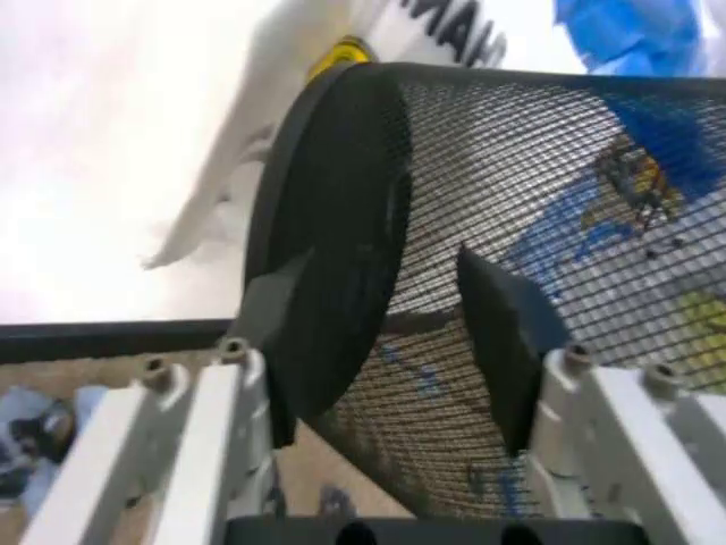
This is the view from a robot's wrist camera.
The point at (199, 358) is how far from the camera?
19.7 in
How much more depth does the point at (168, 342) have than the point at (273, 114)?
7.7 in
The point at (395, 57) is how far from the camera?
11.9 in
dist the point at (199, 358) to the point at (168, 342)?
1.7 in
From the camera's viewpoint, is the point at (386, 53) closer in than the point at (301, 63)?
no
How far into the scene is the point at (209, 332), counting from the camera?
19.6 in
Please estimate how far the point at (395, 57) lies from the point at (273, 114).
4.2 in
